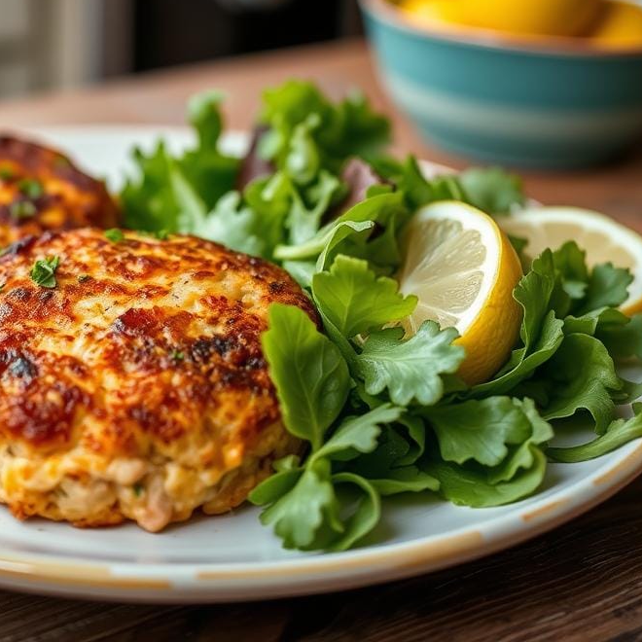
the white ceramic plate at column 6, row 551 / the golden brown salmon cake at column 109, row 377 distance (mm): 54
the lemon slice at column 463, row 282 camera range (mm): 494
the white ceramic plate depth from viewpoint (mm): 428
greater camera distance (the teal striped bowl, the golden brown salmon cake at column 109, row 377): teal striped bowl
